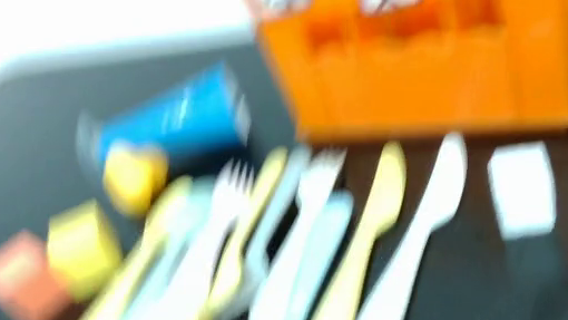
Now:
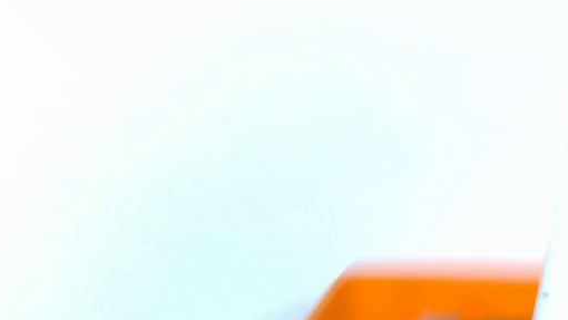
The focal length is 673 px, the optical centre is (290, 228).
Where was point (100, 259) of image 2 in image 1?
out of view
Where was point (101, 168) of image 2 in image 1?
out of view
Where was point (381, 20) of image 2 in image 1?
out of view
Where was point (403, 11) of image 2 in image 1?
out of view
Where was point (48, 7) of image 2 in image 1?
out of view
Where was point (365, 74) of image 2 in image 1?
out of view
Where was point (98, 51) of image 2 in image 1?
out of view
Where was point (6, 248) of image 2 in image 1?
out of view
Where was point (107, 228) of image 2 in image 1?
out of view
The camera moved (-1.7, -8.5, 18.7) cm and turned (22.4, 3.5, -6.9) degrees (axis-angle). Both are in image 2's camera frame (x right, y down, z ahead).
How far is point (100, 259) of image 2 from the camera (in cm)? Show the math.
Same point in image 1: out of view, so can't triangulate
Depth ≈ 54.5 cm
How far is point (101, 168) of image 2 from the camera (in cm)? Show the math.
Same point in image 1: out of view, so can't triangulate
Depth ≈ 51.0 cm
